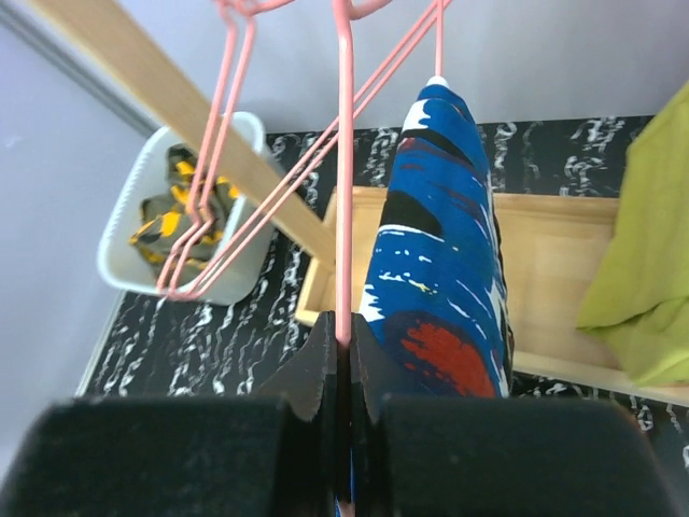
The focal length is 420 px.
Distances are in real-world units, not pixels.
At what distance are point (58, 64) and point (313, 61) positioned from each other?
1.717 feet

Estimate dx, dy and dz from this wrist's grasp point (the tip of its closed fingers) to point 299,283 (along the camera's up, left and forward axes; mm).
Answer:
(-17, 84, 590)

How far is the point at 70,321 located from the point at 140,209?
0.311m

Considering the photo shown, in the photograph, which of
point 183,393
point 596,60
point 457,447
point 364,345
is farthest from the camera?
point 183,393

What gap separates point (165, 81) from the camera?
0.363m

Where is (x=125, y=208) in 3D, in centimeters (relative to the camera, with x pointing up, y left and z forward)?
(10.1, 41.4, 77.7)

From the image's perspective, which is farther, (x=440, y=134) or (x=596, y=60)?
(x=596, y=60)

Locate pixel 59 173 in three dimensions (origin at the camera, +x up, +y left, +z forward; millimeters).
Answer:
(179, 579, 835)

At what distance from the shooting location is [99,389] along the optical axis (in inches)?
32.40

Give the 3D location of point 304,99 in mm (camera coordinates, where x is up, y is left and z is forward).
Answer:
(301, 82, 775)

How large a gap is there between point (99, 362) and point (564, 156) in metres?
0.940

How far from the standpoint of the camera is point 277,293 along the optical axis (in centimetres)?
74.9

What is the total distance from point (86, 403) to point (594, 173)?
712 mm

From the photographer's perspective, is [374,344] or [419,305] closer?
[374,344]

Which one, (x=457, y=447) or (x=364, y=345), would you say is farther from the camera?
(x=364, y=345)

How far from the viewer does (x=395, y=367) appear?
91 mm

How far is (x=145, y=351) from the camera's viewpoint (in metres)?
0.816

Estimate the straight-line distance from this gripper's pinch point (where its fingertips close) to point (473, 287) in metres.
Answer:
0.062

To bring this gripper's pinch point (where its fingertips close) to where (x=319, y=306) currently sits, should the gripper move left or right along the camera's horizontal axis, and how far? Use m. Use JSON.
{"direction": "left", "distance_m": 0.046}

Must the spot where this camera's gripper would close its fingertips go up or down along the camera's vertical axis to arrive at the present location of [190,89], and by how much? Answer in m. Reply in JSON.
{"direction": "up", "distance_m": 0.180}

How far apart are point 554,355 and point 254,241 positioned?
1.636 feet

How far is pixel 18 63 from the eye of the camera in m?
0.756

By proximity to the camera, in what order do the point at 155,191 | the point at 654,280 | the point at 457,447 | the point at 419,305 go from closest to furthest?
1. the point at 457,447
2. the point at 419,305
3. the point at 654,280
4. the point at 155,191

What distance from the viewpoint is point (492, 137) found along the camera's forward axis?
0.705 metres

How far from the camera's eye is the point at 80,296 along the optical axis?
89.9 cm

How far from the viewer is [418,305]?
6.41 inches

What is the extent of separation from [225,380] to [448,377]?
0.644 metres
